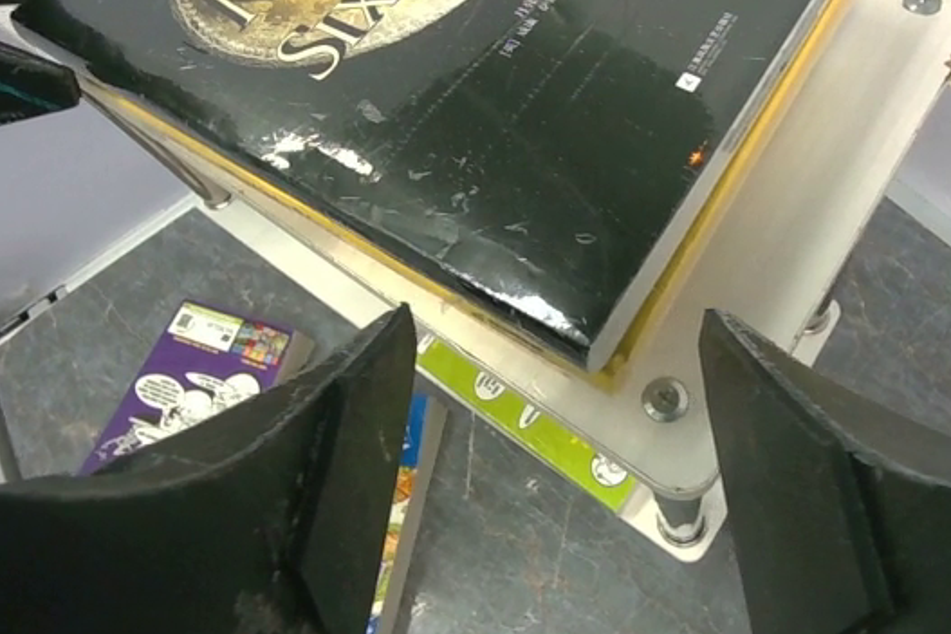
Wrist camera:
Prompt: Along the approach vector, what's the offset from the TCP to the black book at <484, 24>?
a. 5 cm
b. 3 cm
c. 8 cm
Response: c.

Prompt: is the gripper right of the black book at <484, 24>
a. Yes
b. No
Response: a.

